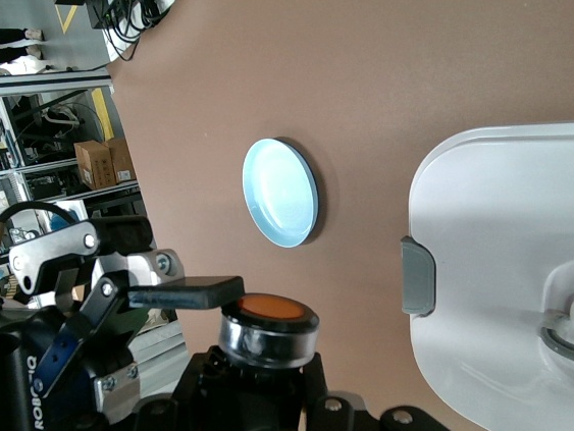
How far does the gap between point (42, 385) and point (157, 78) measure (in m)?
0.853

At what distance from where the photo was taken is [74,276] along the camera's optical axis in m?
0.197

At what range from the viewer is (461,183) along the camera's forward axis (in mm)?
271

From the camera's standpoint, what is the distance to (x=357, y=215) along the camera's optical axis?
0.559m

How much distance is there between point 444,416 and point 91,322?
0.525 metres

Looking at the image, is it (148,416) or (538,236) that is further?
(538,236)

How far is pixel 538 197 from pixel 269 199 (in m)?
0.493

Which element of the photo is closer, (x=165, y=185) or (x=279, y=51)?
(x=279, y=51)

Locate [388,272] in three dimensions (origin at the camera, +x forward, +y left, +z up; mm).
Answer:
(542, -140, -79)

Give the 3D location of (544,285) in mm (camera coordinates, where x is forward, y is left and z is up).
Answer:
(248, -163, -45)

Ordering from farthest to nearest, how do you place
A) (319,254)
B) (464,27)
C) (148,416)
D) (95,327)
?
(319,254), (464,27), (95,327), (148,416)

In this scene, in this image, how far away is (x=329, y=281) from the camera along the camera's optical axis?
0.641 m

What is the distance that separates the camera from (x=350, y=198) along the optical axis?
561 mm

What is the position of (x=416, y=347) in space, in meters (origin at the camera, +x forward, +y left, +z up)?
(0.338, -0.112, -0.115)

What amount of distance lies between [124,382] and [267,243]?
569mm

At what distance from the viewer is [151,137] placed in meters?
1.027

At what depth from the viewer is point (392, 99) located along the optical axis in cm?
47.0

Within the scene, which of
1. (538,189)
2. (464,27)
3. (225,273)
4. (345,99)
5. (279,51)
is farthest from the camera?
(225,273)

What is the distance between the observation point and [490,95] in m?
0.386

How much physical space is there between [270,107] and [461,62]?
314 mm

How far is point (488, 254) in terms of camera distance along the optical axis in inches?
10.62

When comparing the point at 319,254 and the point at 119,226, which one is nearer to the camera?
the point at 119,226

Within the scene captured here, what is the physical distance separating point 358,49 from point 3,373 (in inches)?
18.48
